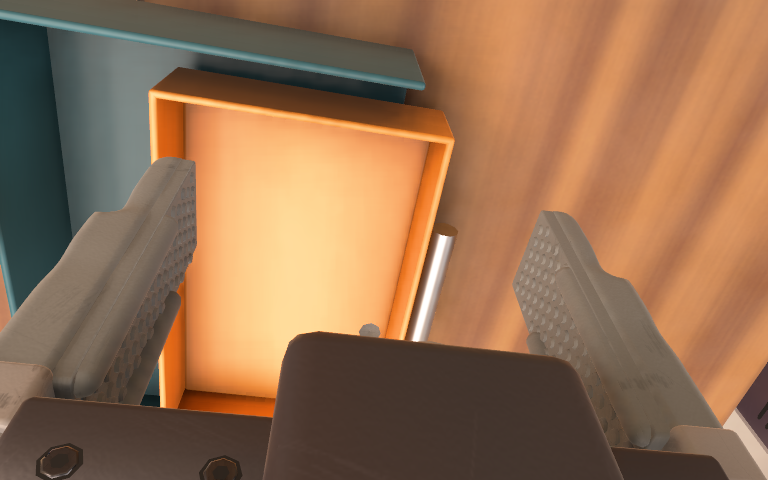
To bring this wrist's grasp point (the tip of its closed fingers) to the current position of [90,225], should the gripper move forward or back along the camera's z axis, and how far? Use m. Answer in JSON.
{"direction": "back", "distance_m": 0.045}

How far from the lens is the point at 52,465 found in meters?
0.061

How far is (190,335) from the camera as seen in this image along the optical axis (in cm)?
28.5

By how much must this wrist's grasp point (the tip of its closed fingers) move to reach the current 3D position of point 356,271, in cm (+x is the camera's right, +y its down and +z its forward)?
(-0.9, 1.9, 11.0)

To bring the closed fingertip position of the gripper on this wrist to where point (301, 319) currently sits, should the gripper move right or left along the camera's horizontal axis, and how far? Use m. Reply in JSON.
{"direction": "left", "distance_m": 0.037}

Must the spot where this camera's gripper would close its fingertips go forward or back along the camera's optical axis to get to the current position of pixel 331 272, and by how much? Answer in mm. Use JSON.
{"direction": "forward", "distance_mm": 110}

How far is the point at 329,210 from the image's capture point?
9.87 inches

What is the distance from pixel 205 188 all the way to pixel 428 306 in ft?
0.370

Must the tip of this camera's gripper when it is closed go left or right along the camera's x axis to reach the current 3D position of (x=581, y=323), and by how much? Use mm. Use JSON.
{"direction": "right", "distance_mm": 48}

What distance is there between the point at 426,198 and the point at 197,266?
4.58 inches

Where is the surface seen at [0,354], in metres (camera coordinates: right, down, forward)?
(-0.058, 0.017, 0.084)

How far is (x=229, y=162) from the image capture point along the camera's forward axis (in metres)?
0.237

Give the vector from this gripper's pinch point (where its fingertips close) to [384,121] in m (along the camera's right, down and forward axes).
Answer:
(0.005, -0.041, 0.047)

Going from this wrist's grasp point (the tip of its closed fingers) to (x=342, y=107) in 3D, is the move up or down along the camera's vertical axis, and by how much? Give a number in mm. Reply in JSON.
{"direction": "up", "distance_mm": 47}

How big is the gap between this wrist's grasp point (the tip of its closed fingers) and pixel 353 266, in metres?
0.110

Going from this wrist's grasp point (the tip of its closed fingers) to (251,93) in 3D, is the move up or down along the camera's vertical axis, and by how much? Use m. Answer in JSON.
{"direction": "up", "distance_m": 0.051}

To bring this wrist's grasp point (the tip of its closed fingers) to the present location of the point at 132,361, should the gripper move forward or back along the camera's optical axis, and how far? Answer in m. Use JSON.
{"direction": "back", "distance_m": 0.046}

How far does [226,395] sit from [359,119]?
18.5cm

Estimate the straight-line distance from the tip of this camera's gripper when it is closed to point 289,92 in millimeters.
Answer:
85

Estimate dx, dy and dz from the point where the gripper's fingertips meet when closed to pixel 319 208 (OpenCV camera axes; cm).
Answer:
(-2.4, -1.1, 9.2)
